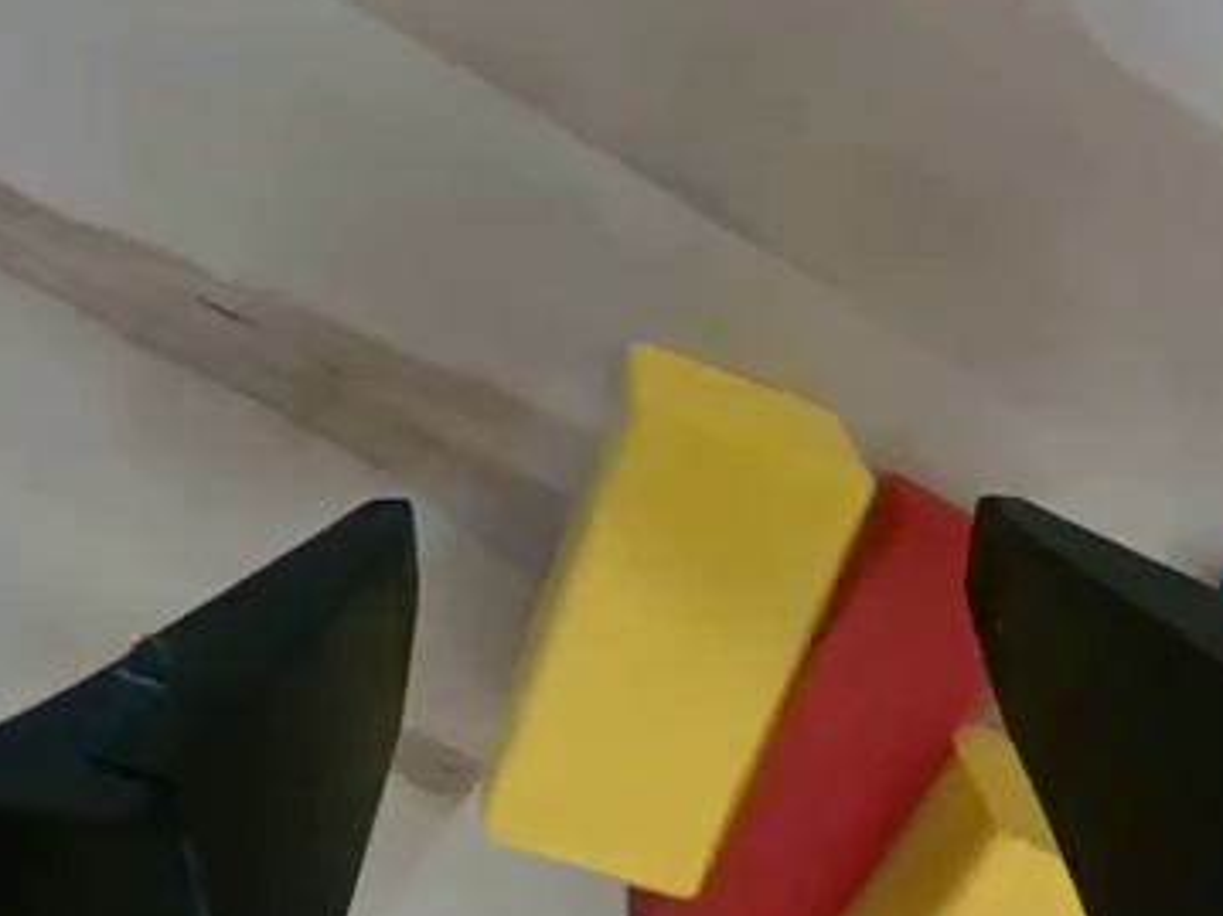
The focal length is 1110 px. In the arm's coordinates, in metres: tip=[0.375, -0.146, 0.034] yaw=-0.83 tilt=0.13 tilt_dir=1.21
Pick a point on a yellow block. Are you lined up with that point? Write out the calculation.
Yellow block: pixel (672, 614)
Spot straight below the gripper: (719, 498)
Gap right in the picture ≈ -0.006 m
Gap up in the picture ≈ -0.014 m
Picture right, in the arm's axes = (cos(yaw), sin(yaw)) = (cos(-0.83), sin(-0.83)) = (0.675, -0.738)
Picture up, in the arm's axes = (-sin(yaw), cos(yaw)) = (0.738, 0.675)
Move = gap right × picture right + gap up × picture up = -0.006 × (0.675, -0.738) + (-0.014) × (0.738, 0.675) = (-0.014, -0.005) m
Target = tip + move = (0.375, -0.146) + (-0.014, -0.005) = (0.361, -0.151) m
Distance to move = √((-0.014)² + (-0.005)²) = 0.015 m
Lined up (within 0.02 m)? 0.015 < 0.02, so yes
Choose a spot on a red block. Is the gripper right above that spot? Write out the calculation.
Red block: pixel (843, 733)
Spot straight below the gripper: (719, 498)
Gap right in the picture ≈ 0.017 m
Gap up in the picture ≈ -0.040 m
Picture right, in the arm's axes = (cos(yaw), sin(yaw)) = (cos(-0.83), sin(-0.83)) = (0.675, -0.738)
Picture up, in the arm's axes = (-sin(yaw), cos(yaw)) = (0.738, 0.675)
Move = gap right × picture right + gap up × picture up = 0.017 × (0.675, -0.738) + (-0.040) × (0.738, 0.675) = (-0.018, -0.040) m
Target = tip + move = (0.375, -0.146) + (-0.018, -0.040) = (0.357, -0.186) m
Distance to move = √((-0.018)² + (-0.040)²) = 0.044 m
Lined up (within 0.02 m)? 0.044 ≥ 0.02, so no
